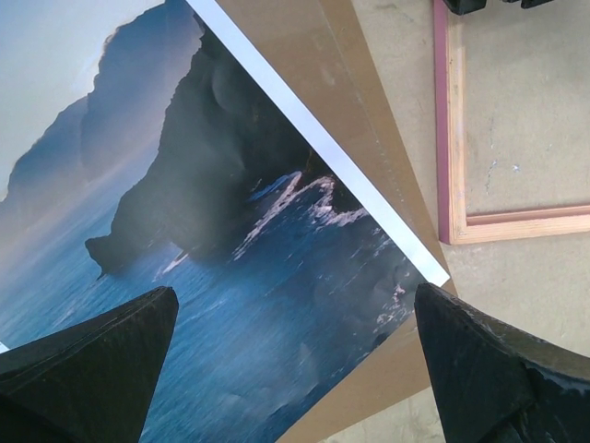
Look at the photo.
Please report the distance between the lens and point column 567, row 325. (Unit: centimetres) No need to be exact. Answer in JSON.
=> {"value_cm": 35}
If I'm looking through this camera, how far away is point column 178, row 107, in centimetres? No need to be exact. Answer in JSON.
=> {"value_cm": 29}
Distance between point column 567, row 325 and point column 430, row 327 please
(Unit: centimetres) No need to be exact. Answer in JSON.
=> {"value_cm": 32}
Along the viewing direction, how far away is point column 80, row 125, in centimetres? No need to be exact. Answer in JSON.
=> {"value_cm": 29}
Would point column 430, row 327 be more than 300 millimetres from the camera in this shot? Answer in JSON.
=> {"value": false}
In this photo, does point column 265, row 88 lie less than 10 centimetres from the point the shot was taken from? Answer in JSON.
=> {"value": false}
